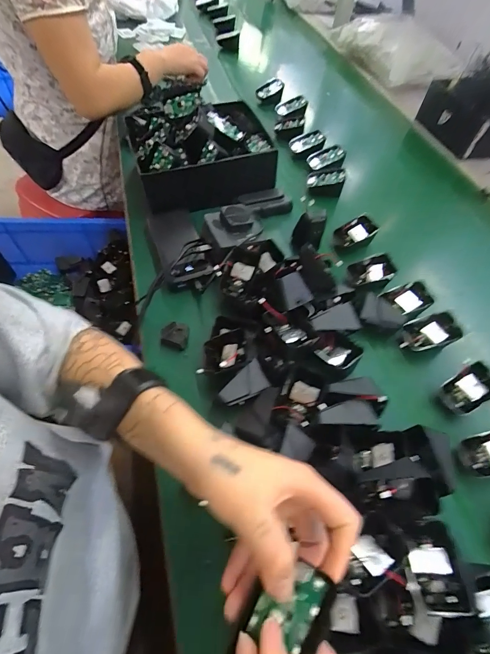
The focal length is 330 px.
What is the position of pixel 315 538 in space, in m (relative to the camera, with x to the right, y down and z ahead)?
(0.050, 0.151, 0.231)

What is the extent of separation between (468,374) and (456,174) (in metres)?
0.58

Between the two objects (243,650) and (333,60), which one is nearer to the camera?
(243,650)

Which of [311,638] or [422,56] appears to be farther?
[422,56]

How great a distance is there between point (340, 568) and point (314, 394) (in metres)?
0.20

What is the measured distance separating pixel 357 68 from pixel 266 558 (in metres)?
1.36

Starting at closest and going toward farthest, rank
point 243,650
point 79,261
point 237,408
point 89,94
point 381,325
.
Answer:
point 243,650, point 237,408, point 381,325, point 89,94, point 79,261

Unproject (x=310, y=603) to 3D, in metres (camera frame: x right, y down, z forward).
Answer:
(0.038, 0.159, 0.187)

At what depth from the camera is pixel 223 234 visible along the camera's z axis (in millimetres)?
487

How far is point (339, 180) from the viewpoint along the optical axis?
624 mm

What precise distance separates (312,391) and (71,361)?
0.849ft

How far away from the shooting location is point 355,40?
1.02m

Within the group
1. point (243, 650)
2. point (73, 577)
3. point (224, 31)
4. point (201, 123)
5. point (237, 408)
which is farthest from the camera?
point (224, 31)

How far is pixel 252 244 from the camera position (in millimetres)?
488

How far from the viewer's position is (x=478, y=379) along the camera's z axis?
407mm

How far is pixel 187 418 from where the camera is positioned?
0.843 feet

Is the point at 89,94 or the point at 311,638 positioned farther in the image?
the point at 89,94

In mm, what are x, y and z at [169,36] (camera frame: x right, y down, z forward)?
(-229, -882, 1025)

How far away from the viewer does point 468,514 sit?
35.2 centimetres

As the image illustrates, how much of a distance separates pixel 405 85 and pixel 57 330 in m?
1.16

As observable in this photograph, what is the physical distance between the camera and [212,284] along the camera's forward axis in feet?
1.55

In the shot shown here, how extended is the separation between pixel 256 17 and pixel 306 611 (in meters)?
2.16

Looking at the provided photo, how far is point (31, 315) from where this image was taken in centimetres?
29.6
